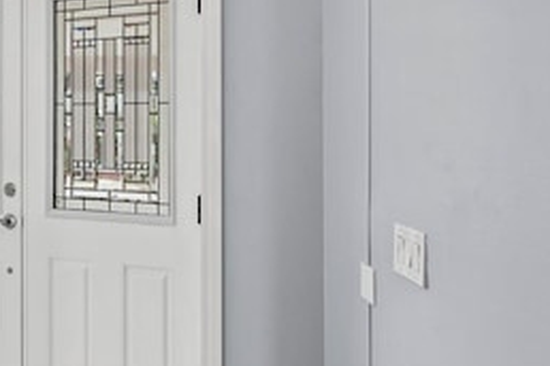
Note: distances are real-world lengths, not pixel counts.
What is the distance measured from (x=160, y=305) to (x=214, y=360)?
312 mm

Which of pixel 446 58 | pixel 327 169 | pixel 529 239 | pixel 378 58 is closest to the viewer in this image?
pixel 529 239

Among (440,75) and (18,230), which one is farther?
(18,230)

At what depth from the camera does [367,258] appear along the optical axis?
7.21 ft

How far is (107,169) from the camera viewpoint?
291 centimetres

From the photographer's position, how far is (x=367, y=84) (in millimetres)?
2141

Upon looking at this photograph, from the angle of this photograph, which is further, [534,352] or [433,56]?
[433,56]

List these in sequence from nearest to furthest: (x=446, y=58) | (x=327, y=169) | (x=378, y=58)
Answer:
1. (x=446, y=58)
2. (x=378, y=58)
3. (x=327, y=169)

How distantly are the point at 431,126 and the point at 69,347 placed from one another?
79.0 inches

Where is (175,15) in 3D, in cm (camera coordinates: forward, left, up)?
(274, 40, 68)

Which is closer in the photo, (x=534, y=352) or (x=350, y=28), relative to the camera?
(x=534, y=352)

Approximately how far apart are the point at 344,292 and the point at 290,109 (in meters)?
0.68

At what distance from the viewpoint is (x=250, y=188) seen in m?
2.71

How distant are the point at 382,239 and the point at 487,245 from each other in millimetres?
597

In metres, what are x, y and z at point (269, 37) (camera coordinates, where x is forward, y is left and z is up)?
(2.64, 0.02, 0.55)

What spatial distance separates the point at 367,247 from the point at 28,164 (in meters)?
1.58

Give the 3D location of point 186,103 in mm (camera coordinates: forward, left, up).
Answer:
(2764, 355, 321)

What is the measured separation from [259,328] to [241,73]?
38.2 inches

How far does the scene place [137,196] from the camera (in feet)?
9.49

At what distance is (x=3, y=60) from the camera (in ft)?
9.70

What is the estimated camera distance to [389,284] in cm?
204

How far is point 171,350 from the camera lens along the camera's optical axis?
291 centimetres

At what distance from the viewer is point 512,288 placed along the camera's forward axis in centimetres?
140
